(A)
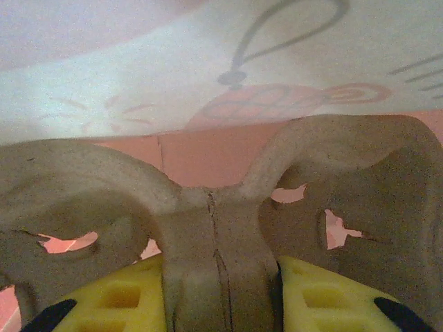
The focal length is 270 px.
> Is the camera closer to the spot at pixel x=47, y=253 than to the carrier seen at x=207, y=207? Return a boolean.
false
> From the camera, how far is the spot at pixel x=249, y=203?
77 millimeters
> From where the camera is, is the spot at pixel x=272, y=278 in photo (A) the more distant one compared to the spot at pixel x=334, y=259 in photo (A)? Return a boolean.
false
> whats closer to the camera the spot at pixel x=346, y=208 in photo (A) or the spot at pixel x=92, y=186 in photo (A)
the spot at pixel x=92, y=186 in photo (A)
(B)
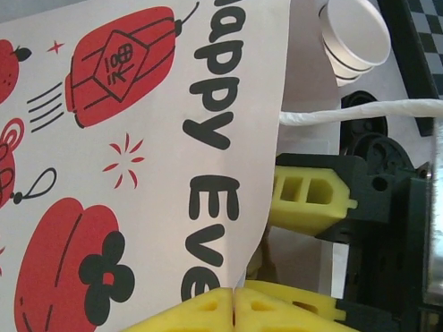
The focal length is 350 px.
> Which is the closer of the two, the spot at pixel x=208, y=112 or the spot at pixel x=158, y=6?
the spot at pixel x=208, y=112
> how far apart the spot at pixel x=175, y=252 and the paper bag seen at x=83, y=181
46 millimeters
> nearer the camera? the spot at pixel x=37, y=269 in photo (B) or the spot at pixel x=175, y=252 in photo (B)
the spot at pixel x=175, y=252 in photo (B)
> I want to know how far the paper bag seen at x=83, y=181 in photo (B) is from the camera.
126 millimeters
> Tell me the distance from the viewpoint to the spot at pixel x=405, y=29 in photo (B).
608 millimeters
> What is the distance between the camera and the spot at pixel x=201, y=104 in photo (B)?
112 millimeters
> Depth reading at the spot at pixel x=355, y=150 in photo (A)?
87 millimeters
